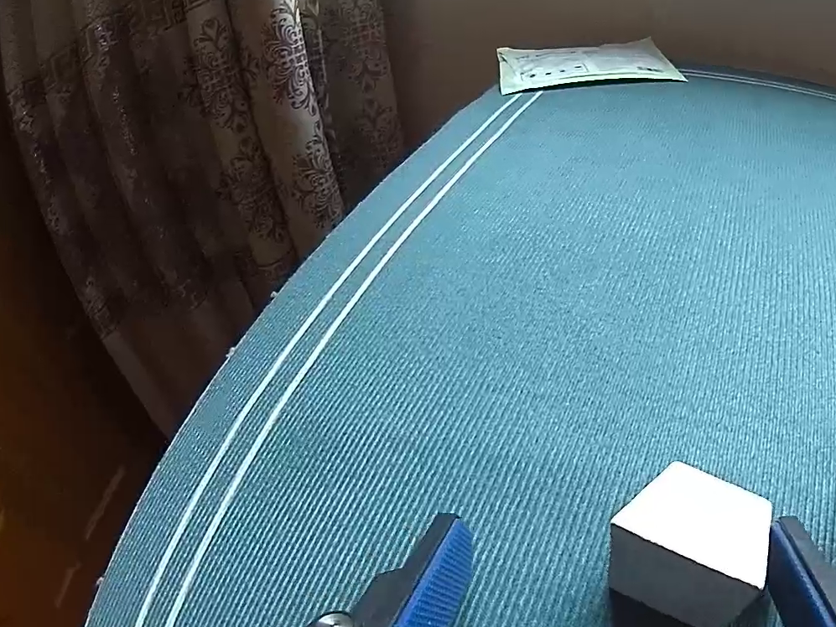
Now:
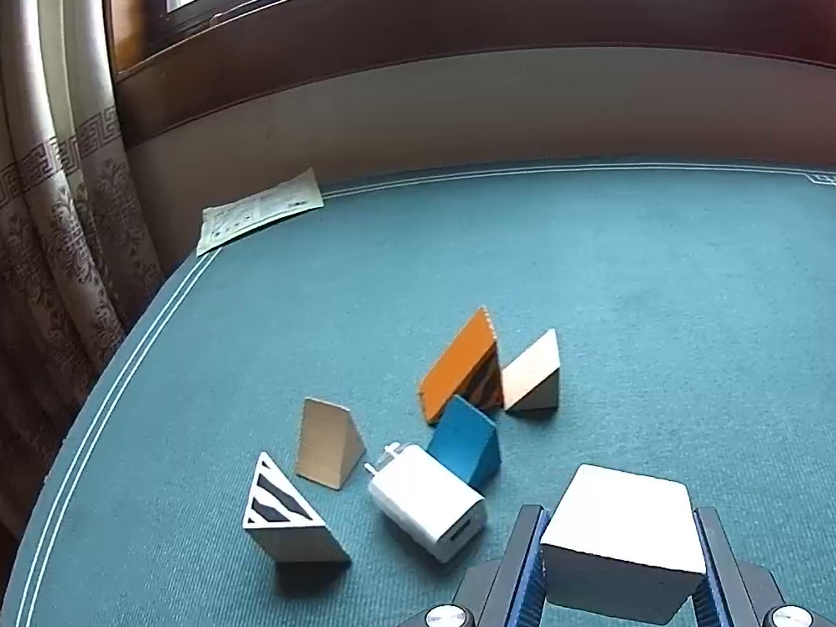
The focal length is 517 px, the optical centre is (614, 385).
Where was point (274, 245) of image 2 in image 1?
[636, 105]
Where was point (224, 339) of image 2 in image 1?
[609, 201]
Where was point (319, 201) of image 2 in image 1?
[678, 74]
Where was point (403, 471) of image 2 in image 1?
out of view
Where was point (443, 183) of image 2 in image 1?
out of view
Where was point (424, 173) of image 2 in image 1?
[801, 84]
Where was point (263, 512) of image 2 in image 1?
out of view
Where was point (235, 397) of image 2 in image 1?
[677, 294]
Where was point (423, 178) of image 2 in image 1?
[805, 89]
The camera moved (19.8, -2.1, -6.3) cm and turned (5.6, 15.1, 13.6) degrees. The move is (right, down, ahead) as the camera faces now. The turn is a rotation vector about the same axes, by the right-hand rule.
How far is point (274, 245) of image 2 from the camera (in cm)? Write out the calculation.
Same point in image 1: (636, 105)
Lens distortion: too large to triangulate
Depth ≈ 38.5 cm
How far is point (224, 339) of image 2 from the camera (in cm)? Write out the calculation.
Same point in image 1: (609, 201)
Lens distortion: too large to triangulate
Depth ≈ 29.1 cm
